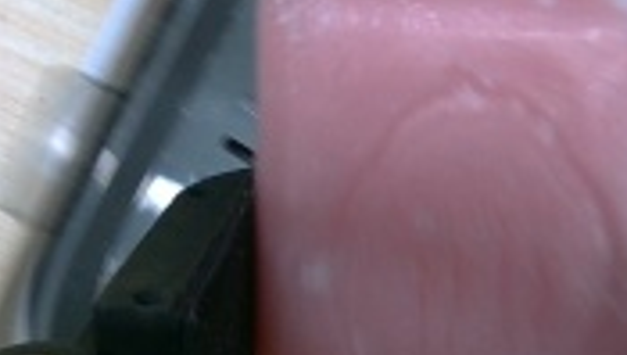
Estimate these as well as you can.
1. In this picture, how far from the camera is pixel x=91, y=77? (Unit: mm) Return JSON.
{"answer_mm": 169}
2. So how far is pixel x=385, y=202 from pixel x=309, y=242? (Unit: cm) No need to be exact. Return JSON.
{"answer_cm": 1}
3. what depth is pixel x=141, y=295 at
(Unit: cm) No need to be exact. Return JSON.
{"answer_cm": 7}
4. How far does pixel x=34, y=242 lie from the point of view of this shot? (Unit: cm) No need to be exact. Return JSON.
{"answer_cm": 18}
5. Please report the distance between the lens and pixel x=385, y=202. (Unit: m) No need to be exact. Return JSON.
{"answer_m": 0.08}
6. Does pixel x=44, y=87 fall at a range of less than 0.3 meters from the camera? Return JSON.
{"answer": true}
